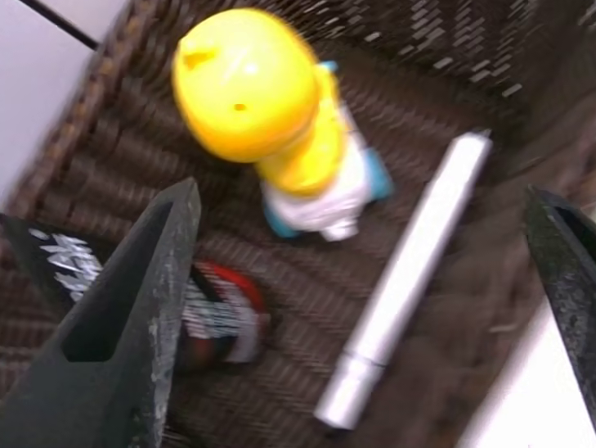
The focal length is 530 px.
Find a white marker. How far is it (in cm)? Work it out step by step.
Pixel: (418, 251)
Opposite edges: (330, 425), (479, 133)
Size in pixels = √((479 − 330)² + (425 − 133)²) = 328 px
Physical size ≈ 16.3 cm
Distance from the camera = focal length × physical size / size in pixels = 530 × 16.3 / 328 = 26.3 cm
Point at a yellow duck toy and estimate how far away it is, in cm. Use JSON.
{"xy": [266, 115], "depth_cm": 17.6}
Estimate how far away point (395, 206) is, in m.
0.274
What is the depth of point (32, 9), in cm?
21.1
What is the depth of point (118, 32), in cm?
22.7
